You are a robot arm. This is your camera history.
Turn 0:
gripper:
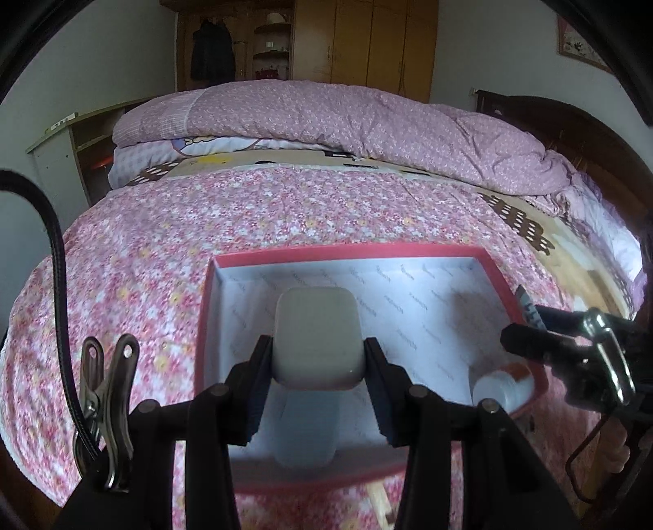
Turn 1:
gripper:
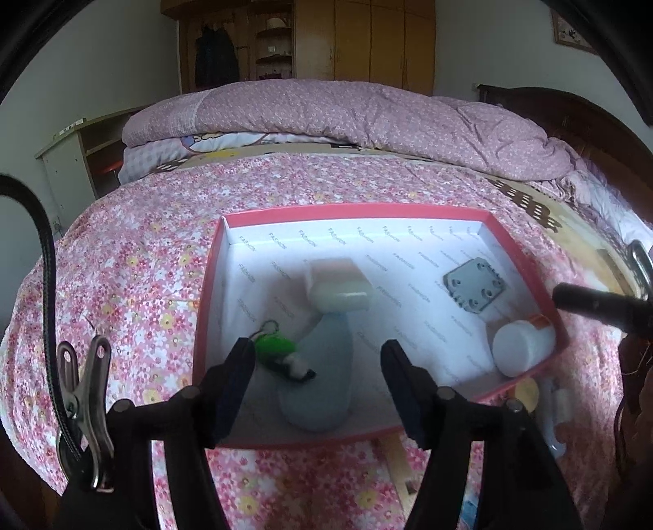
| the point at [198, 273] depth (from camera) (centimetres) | 19.3 |
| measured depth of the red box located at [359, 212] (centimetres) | 21.7 |
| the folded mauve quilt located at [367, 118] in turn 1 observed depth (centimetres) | 57.9 |
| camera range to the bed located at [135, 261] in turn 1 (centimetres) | 20.1 |
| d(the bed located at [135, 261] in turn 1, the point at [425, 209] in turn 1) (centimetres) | 29.3 |
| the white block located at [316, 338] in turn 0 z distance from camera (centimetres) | 11.0 |
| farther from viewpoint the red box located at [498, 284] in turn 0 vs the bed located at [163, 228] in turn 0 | bed |
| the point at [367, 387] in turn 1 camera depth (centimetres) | 14.3 |
